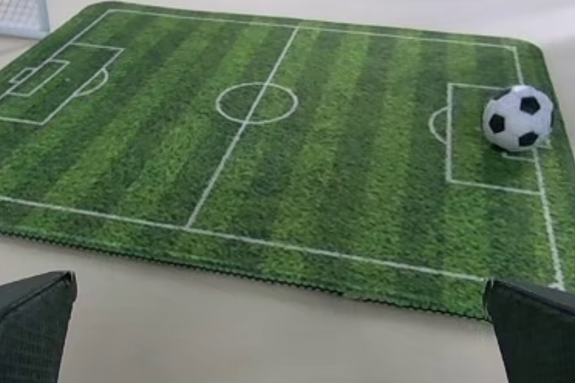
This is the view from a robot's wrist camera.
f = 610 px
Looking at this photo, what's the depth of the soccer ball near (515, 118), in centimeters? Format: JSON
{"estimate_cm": 20.6}

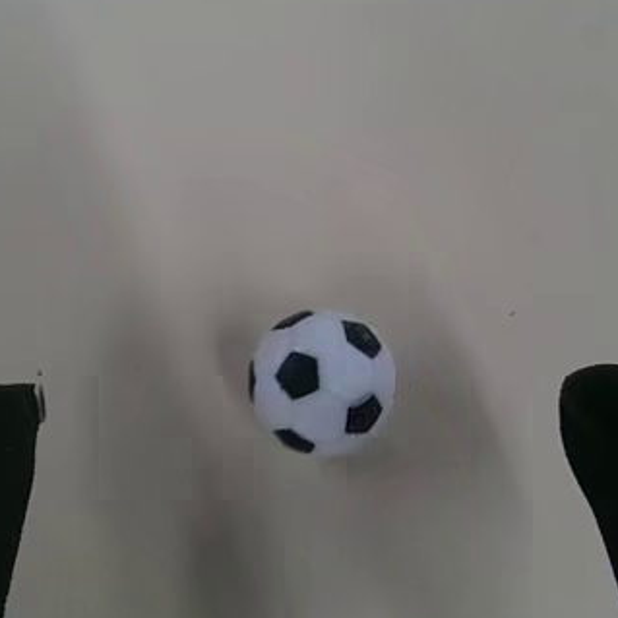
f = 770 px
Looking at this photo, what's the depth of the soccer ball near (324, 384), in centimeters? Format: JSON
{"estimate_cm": 11.3}

